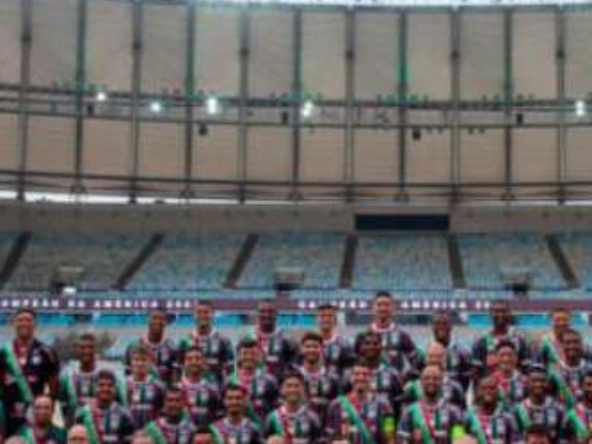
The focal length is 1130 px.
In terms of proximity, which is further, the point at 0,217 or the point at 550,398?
the point at 0,217

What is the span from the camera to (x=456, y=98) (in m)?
39.2

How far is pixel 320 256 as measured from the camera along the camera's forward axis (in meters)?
40.2

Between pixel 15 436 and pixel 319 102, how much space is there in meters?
30.7

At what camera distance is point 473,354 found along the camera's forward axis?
453 inches

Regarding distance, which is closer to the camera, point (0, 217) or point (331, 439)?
point (331, 439)

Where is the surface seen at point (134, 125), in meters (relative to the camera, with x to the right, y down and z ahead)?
(-5.50, -3.30, 39.66)

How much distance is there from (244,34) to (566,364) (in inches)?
1214

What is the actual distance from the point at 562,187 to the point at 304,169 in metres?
9.13

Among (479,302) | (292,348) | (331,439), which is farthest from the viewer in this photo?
(479,302)

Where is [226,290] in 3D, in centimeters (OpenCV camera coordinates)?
(-230, 230, 3819)

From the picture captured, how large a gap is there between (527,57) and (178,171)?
42.1 ft

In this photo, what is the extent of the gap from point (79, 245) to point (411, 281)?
11.9 metres

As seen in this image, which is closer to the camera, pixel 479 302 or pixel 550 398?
pixel 550 398

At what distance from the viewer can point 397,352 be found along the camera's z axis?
435 inches

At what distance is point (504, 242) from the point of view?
4042 cm

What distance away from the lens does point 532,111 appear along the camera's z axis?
129 ft

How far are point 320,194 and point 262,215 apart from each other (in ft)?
7.54

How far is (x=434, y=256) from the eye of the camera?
39.7 meters

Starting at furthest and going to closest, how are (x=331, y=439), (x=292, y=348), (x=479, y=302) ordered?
(x=479, y=302) → (x=292, y=348) → (x=331, y=439)

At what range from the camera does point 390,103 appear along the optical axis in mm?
39341

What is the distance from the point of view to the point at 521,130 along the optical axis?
39.5m

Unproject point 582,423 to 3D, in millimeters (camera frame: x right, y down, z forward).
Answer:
(2480, 1749, 9603)
